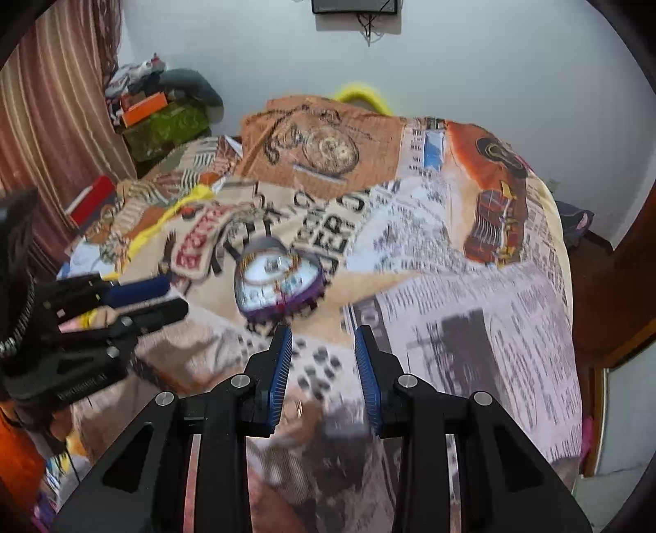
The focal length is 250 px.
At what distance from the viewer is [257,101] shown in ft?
4.126

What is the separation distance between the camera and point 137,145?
117.5 cm

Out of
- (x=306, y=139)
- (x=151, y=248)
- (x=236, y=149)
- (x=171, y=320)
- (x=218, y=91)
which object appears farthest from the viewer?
(x=218, y=91)

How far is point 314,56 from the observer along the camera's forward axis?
95.6cm

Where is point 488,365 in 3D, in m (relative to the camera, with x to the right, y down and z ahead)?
(0.163, 0.090, 0.192)

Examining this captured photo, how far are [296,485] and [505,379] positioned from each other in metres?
0.207

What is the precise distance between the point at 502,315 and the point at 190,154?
1.145 metres

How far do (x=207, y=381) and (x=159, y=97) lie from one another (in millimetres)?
1511

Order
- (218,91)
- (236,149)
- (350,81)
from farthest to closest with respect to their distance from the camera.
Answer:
1. (218,91)
2. (350,81)
3. (236,149)

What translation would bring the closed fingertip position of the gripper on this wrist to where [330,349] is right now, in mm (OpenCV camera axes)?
(7, 28, 71)

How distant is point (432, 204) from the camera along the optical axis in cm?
36.3

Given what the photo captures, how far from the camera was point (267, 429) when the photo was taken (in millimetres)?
61

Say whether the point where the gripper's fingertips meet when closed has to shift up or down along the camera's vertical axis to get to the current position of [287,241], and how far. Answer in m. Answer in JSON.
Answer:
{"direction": "up", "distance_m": 0.075}

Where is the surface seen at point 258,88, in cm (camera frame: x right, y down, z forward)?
(-36.5, -107.9, 118.2)

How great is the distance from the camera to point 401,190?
1.217 ft

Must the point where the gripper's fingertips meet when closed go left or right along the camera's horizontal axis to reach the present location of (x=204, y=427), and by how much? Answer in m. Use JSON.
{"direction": "left", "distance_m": 0.032}

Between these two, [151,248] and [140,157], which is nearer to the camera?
[151,248]

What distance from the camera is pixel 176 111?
1131 mm

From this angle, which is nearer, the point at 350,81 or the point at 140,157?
the point at 350,81

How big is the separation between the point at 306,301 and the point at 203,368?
0.431ft

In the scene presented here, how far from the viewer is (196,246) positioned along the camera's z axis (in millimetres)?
325

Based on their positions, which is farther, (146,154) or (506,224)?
(146,154)

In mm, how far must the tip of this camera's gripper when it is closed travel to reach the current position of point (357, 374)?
81

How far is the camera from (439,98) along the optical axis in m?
0.938

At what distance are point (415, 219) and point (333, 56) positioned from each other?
1.162 meters

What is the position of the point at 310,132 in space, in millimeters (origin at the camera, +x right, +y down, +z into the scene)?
(-21, -312, 510)

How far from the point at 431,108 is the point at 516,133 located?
493mm
